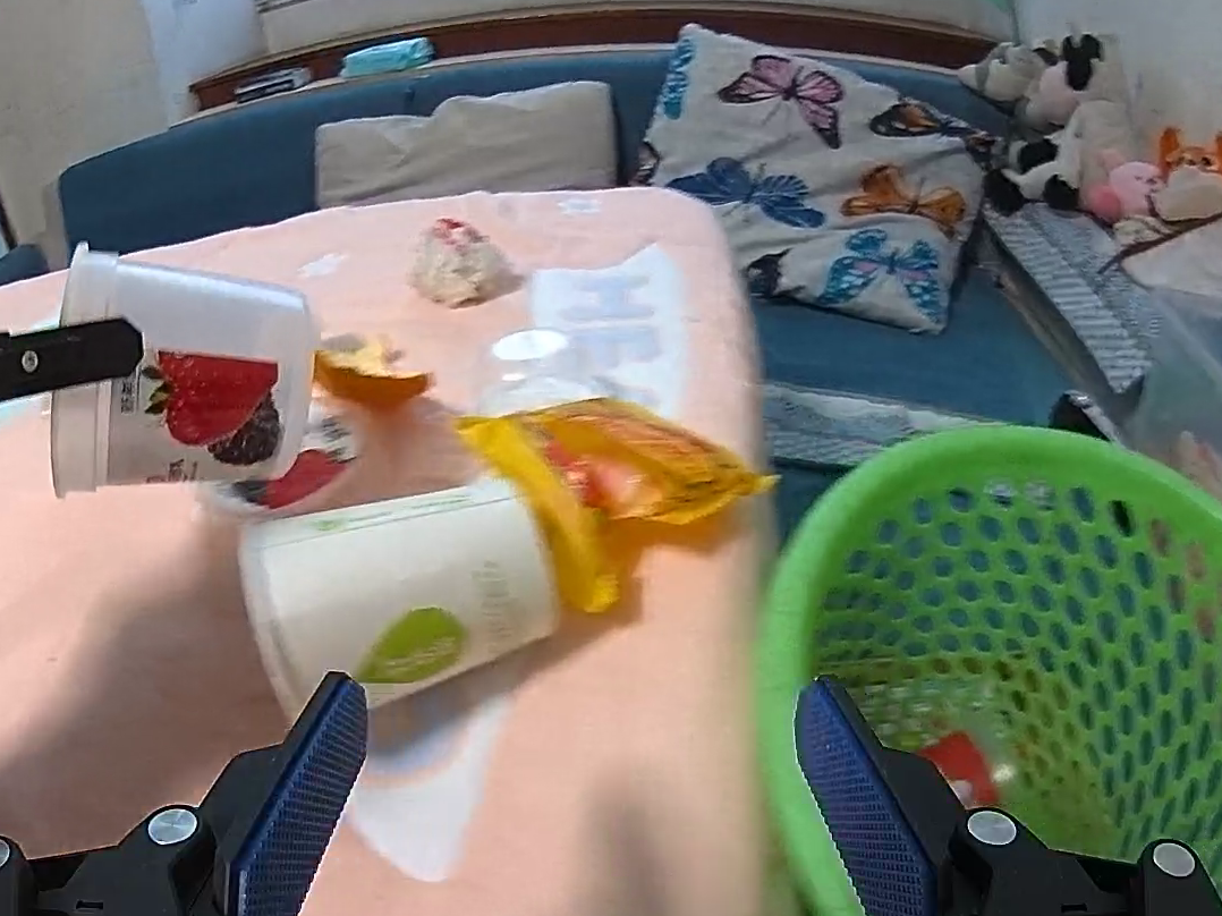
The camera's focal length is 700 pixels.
To make the white paper cup bump the yellow wrapper by a sideways shove, should the shove go rightward or leftward, as the camera sees it?
=> rightward
If the image's left-right axis were reversed, which side of the white paper cup would the yellow wrapper be on: right or left?
=> left
